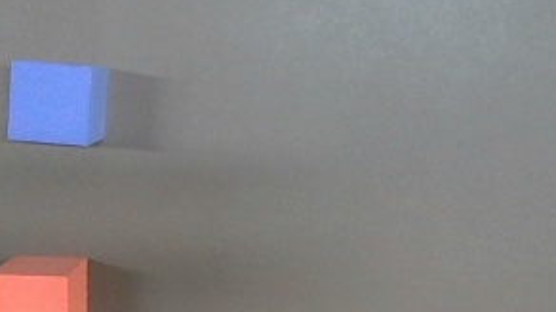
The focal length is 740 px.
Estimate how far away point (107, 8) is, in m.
0.602
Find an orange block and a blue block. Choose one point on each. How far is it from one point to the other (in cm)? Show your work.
Orange block: pixel (37, 292), depth ≈ 57.4 cm
Blue block: pixel (58, 101), depth ≈ 55.4 cm
Gap across the image ≈ 14.9 cm
Depth gap = 57.4 - 55.4 = 2.0 cm
Total distance = sqrt(gap across the image^2 + depth gap^2) = sqrt(14.9^2 + 2.0^2) = 15.0 cm
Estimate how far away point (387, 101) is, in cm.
61.6
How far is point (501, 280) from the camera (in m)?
0.638
